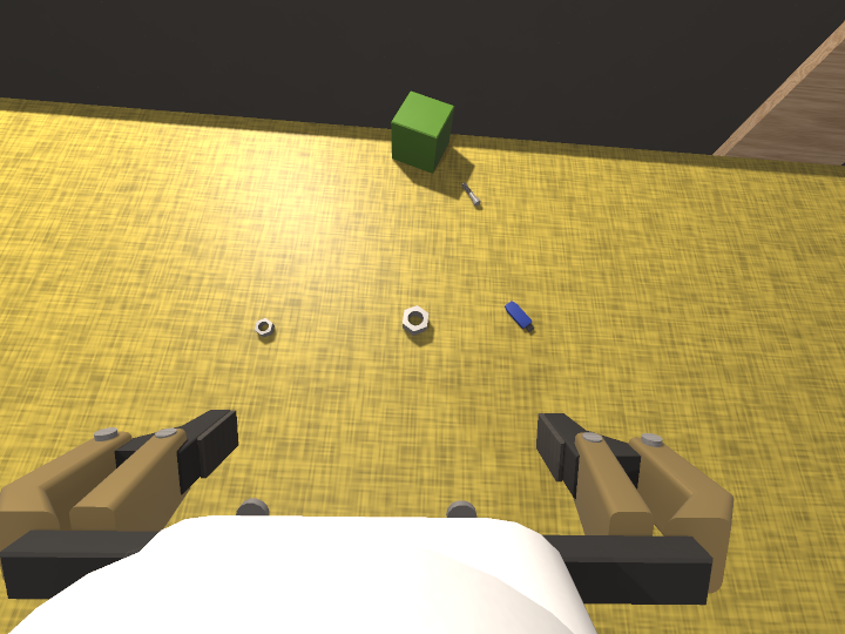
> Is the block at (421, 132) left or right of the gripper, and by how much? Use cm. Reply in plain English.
In the left-right direction, the block at (421, 132) is displaced from the claw by 1.1 cm to the right.
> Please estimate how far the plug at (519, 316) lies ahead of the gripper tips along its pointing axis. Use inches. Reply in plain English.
Moving straight along its axis, the tool tip reaches the level of the plug at (519, 316) after 11.6 in.
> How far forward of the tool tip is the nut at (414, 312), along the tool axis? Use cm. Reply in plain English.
The axial distance from the jaws to the nut at (414, 312) is 28.7 cm.
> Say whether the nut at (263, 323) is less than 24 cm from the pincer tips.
No.
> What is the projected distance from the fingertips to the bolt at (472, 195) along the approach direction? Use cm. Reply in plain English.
Along the tool axis, the bolt at (472, 195) sits beyond the tool tip by 37.4 cm.
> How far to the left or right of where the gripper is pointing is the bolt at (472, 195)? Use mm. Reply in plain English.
Seen from the wrist camera, the bolt at (472, 195) is offset from the fingertips by 73 mm to the right.
